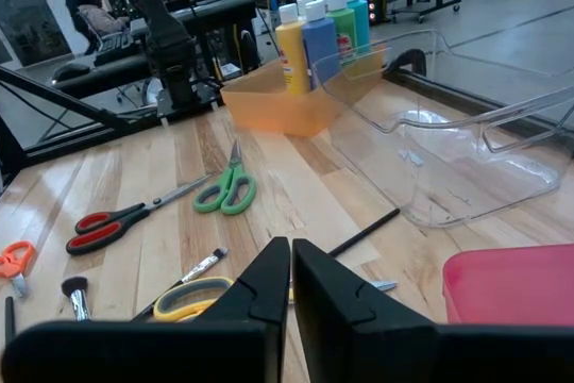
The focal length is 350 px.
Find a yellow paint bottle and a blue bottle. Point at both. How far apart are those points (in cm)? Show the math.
Yellow paint bottle: at (290, 38), depth ≈ 49.3 cm
Blue bottle: at (318, 31), depth ≈ 48.5 cm
Difference across the image ≈ 3.9 cm
Depth difference = 49.3 - 48.5 = 0.8 cm
Straight-line distance = √(difference across the image² + depth difference²) = √(3.9² + 0.8²) = 4.0 cm
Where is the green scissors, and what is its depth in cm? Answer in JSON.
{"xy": [233, 179], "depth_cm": 45.0}
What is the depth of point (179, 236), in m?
0.39
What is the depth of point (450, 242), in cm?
29.0
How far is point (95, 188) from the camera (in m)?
0.54
